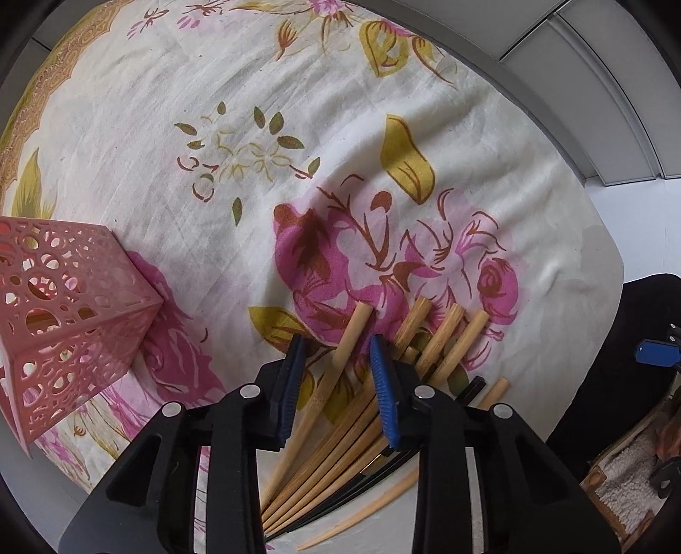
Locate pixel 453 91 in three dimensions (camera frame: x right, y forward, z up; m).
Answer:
(0.067, 0.115, 0.111)

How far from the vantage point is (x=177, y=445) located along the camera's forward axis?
2.00 inches

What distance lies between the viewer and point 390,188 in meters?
0.121

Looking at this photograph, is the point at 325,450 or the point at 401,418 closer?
the point at 401,418

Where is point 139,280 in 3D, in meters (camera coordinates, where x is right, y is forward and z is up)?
(-0.108, 0.110, -0.001)

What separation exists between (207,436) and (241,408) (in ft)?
0.051

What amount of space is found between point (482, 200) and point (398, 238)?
5.6 cm

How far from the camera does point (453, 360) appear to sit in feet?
0.424

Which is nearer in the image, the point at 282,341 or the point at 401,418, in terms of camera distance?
the point at 401,418

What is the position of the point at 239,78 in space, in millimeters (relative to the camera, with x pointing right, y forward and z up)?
(-58, 110, 115)

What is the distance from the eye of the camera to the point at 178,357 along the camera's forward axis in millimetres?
123

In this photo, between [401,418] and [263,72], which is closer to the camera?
[401,418]

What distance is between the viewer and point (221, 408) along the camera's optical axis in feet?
0.216

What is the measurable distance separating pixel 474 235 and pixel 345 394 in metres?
0.110

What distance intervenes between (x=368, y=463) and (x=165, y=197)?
7.72 inches

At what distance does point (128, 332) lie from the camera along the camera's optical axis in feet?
0.319

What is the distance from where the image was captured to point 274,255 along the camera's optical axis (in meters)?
0.115

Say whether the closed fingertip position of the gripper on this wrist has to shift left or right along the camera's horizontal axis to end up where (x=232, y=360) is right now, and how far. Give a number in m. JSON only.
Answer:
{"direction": "left", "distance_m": 0.057}

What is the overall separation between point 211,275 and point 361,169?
0.091 meters

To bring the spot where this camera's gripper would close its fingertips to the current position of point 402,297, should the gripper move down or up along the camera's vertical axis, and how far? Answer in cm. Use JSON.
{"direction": "up", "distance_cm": 2.6}

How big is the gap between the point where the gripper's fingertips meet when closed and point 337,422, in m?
0.046

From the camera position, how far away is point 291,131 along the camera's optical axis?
11.6 centimetres

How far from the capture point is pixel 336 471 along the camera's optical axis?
131 millimetres

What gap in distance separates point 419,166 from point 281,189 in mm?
70

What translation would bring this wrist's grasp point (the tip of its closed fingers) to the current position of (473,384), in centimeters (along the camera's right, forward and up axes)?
(8.1, 0.4, -2.9)
